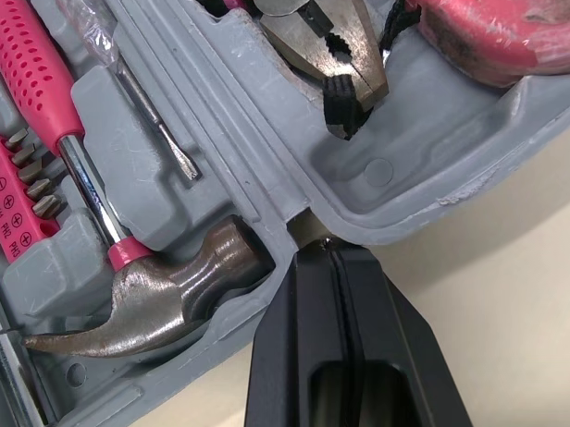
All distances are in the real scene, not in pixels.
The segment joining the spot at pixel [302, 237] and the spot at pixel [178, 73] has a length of sixty-one millimetres.
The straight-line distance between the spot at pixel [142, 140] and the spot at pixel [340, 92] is sixty-five millimetres.
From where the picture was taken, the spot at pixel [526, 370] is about ninety-four millimetres away.
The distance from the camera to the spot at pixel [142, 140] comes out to one hundred fourteen millimetres.
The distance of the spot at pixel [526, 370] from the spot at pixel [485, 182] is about fifty-three millimetres.
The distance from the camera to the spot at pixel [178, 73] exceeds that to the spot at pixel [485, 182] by twenty-eight millimetres.
